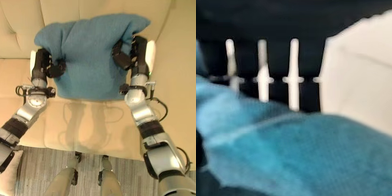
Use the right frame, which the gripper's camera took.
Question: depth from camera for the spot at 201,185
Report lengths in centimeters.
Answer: 8.4 centimeters

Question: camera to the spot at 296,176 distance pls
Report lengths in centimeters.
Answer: 8.6 centimeters

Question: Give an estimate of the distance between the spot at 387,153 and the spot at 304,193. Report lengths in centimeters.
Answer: 3.7 centimeters

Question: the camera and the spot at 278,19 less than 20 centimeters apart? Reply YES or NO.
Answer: YES

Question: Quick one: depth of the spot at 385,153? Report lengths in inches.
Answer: 3.6 inches

